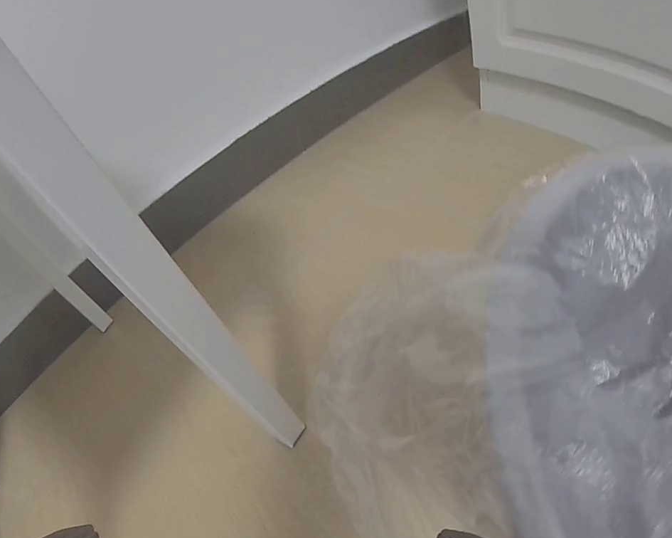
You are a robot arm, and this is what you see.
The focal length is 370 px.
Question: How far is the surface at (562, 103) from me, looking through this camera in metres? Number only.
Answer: 0.539

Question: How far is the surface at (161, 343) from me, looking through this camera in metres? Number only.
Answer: 0.456

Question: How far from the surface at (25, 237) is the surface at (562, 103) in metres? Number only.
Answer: 0.787

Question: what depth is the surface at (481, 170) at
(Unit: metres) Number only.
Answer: 0.553

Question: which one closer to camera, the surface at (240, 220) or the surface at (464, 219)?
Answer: surface at (464, 219)

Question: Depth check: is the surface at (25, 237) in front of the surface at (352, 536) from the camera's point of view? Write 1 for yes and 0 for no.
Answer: 0

